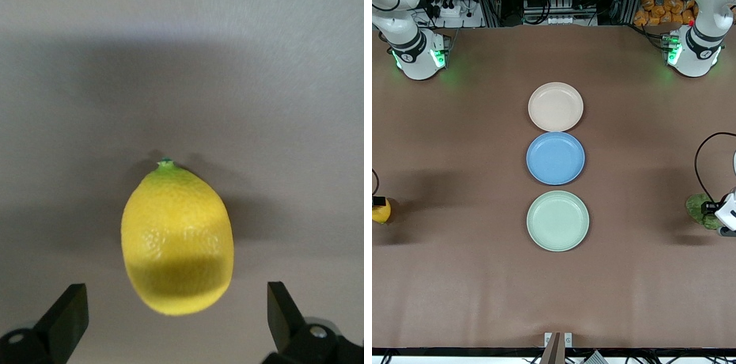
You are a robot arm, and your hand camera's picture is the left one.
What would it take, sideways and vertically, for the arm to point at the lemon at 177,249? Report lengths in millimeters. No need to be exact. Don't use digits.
zero millimetres left; twenty-one millimetres up
